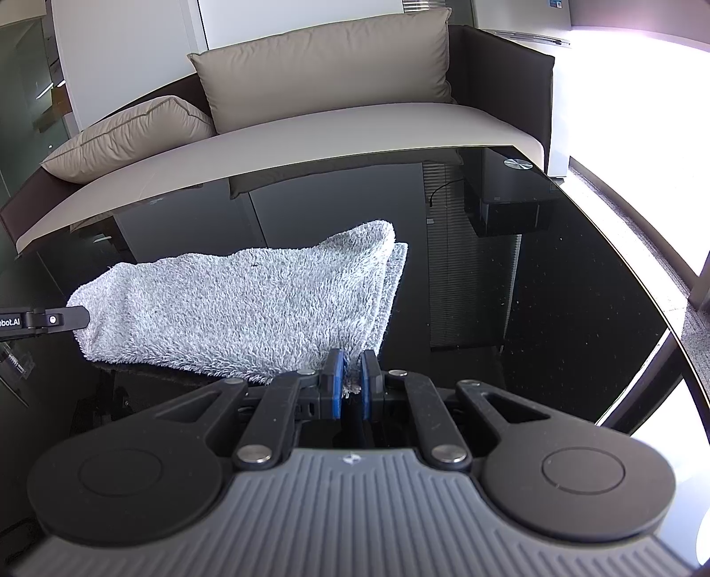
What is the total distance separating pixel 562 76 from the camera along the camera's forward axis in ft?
3.344

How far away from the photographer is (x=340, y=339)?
6.81 inches

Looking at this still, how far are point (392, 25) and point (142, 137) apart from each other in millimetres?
1020

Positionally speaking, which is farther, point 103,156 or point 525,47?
point 103,156

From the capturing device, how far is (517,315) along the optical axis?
18.9cm

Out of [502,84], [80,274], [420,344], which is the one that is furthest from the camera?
[502,84]

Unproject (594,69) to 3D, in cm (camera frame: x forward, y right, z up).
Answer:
(91.3, 105.9, 92.6)

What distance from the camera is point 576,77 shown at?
3.294ft

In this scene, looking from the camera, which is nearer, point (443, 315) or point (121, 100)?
point (443, 315)

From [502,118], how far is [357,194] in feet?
2.328

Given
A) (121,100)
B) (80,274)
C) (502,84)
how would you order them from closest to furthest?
(80,274), (502,84), (121,100)

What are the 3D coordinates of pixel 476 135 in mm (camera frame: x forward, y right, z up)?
(628, 267, 314)

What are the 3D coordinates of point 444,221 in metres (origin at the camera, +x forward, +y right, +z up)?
(0.283, 0.082, 0.053)

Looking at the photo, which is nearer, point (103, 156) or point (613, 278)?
point (613, 278)

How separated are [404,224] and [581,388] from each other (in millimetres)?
199

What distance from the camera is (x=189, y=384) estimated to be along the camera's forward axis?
0.178m

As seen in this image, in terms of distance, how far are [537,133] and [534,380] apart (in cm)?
68.8

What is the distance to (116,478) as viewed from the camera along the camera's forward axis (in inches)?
1.63

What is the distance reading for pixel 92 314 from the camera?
236 millimetres

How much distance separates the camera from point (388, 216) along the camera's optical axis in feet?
0.999

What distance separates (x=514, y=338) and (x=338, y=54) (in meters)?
1.103

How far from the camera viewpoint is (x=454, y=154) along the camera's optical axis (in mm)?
413

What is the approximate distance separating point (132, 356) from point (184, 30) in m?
1.663
